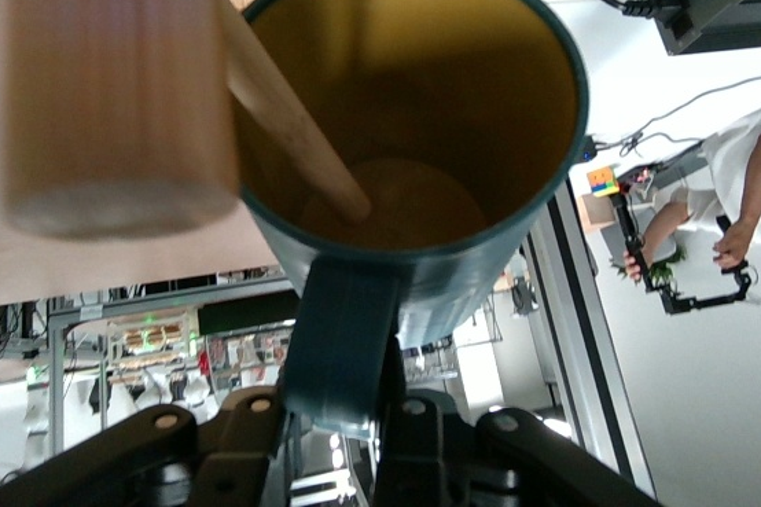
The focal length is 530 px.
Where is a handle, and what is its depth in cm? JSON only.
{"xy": [256, 80], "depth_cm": 11.4}
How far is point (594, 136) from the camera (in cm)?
105.8
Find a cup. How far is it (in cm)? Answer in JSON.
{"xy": [441, 80], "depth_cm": 16.0}
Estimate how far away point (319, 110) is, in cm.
16.2
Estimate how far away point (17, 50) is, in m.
0.08
